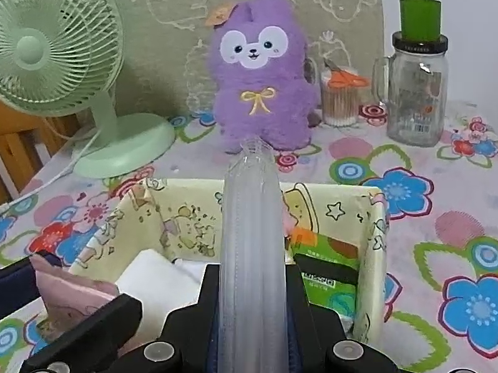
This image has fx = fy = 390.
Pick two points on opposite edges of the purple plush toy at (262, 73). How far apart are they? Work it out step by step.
Real size ≈ 12.1 cm
Edge pixels: (213, 77), (304, 70)
Size in the image = √((304 − 213)² + (77 − 70)²) = 91 px
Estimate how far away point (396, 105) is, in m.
0.45
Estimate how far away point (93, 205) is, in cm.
46.0
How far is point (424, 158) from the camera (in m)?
0.44
